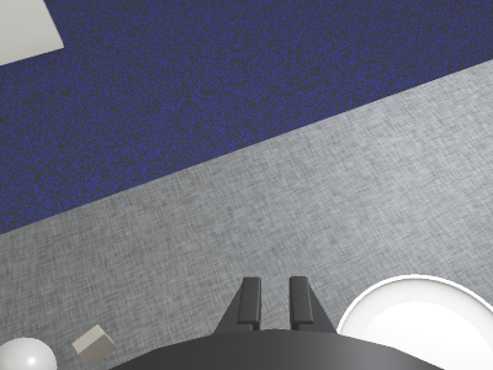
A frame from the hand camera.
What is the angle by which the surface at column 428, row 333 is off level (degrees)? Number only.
0
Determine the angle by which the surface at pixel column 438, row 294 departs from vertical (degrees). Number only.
70
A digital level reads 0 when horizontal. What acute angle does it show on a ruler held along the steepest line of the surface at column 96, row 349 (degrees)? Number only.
90
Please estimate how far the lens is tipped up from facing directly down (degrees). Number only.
32
